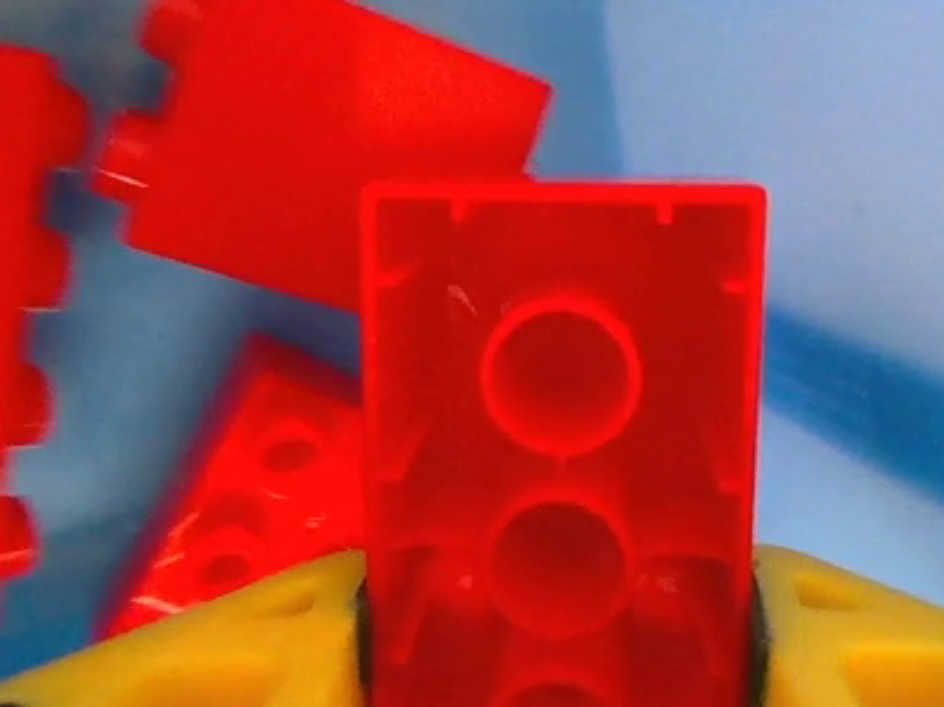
From the wrist camera view, how far is the red lego at (x=564, y=329) from the fingertips, in cm? Just the number.
Answer:
3.2
